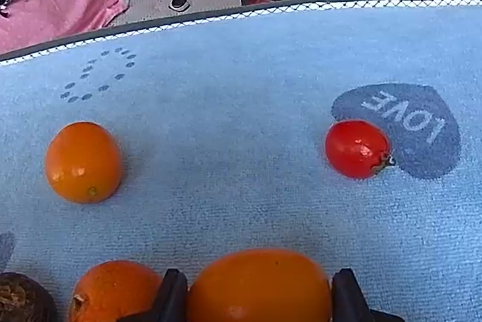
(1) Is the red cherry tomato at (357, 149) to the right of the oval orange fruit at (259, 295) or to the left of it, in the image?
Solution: right
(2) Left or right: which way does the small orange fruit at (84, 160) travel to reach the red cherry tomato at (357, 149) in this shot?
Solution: right
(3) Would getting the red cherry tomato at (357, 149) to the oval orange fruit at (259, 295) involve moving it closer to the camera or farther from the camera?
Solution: closer
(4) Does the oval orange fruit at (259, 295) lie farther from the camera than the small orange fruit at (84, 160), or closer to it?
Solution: closer
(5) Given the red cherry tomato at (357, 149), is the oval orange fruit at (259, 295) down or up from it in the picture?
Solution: down
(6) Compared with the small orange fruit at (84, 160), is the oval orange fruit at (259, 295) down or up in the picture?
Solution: down
